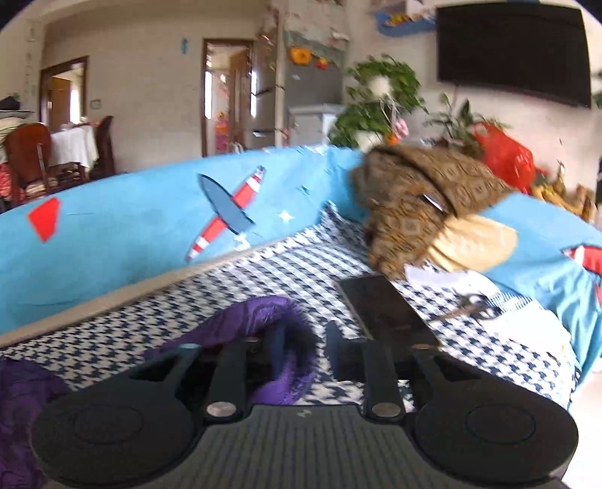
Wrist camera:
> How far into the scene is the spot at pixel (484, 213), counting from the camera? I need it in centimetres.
34.5cm
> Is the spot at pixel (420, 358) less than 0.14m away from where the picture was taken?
yes
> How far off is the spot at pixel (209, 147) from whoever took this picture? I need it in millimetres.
3841mm
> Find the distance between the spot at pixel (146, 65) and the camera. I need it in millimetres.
2656mm
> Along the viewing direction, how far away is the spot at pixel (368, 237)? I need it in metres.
0.424m
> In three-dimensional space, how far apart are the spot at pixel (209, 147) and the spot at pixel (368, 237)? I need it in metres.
4.091m
